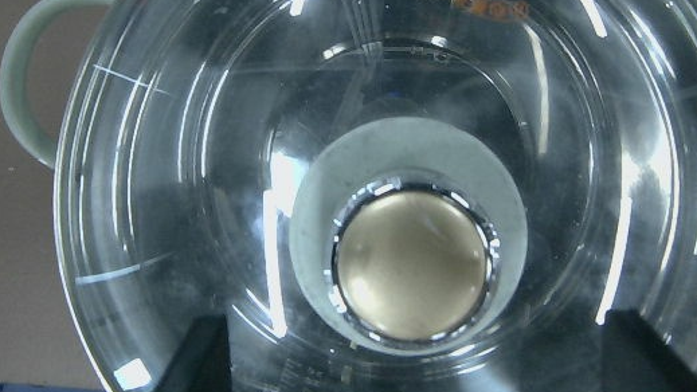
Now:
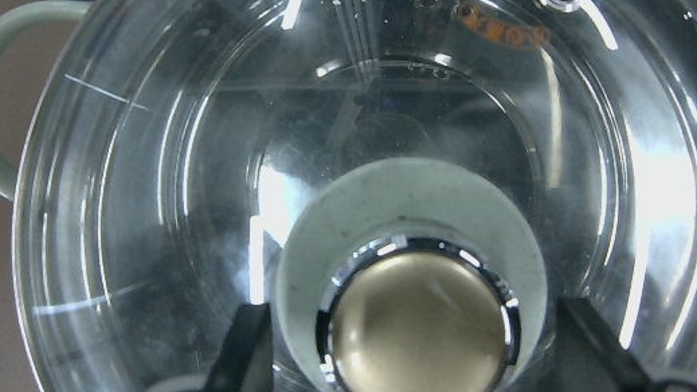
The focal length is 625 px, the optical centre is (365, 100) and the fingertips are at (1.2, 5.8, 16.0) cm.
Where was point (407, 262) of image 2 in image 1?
[401, 200]
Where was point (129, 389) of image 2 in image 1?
[160, 339]
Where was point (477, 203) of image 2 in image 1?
[465, 156]
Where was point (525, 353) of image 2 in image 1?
[507, 289]
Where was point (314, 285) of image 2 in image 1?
[322, 229]
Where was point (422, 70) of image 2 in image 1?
[422, 54]
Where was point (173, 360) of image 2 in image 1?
[198, 301]
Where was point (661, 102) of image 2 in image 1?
[638, 77]
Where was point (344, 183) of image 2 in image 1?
[347, 139]
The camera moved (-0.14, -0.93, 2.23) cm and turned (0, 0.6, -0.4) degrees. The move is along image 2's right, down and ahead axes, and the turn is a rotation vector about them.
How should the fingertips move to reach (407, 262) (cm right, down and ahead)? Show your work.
In image 1: (401, 200)
Lens distortion: small
With the camera's turn undone = (401, 200) rotated by (0, -0.6, 0.4) degrees = (394, 200)
Parallax in y = 200 - 262 = -62 px
Pixels from centre = 200 - 100 = 100 px
Depth = (focal length × move down - pixels from centre × move ahead) / parallax = (625 × (-0.93) - 100 × 2.23) / (-62) = (-581.25 - 223) / (-62) = -804.25 / (-62) = 13.0 cm
Right of the camera = (x - centre x) × depth / focal length = (407 - 365) × 13.0 / 625 = 0.9 cm
Down from the camera = (y - centre y) × depth / focal length = (262 - 100) × 13.0 / 625 = 3.4 cm
Offset = (right, down, depth) - fingertips = (0.9, 3.4, 13.0) - (1.2, 5.8, 16.0) = (-0.3, -2.4, -3.0) cm
Is that point where the fingertips would close? no
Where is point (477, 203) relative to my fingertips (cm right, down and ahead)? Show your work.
In image 1: (465, 156)
Lens distortion: small
With the camera's turn undone = (465, 156) rotated by (0, -0.6, 0.4) degrees = (458, 157)
Parallax in y = 157 - 203 = -46 px
Pixels from centre = 157 - 100 = 57 px
Depth = (focal length × move down - pixels from centre × move ahead) / parallax = (625 × (-0.93) - 57 × 2.23) / (-46) = (-581.25 - 127.11) / (-46) = -708.36 / (-46) = 15.4 cm
Right of the camera = (x - centre x) × depth / focal length = (477 - 365) × 15.4 / 625 = 2.8 cm
Down from the camera = (y - centre y) × depth / focal length = (203 - 100) × 15.4 / 625 = 2.5 cm
Offset = (right, down, depth) - fingertips = (2.8, 2.5, 15.4) - (1.2, 5.8, 16.0) = (1.6, -3.3, -0.6) cm
Is that point where the fingertips would close? no
